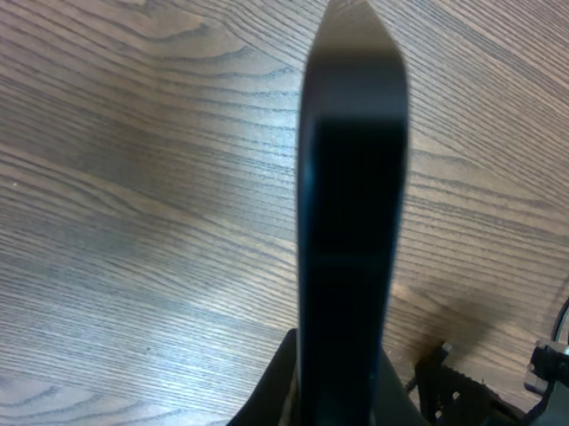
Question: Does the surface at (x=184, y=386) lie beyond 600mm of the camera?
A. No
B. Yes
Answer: A

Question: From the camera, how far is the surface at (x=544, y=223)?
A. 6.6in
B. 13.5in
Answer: B

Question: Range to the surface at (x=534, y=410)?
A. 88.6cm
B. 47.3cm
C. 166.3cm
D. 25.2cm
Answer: D

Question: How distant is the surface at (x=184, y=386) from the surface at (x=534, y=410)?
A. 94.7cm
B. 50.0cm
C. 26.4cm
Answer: C

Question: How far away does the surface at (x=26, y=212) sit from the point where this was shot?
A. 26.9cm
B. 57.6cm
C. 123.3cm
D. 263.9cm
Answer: A

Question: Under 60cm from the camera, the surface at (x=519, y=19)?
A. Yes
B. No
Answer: A

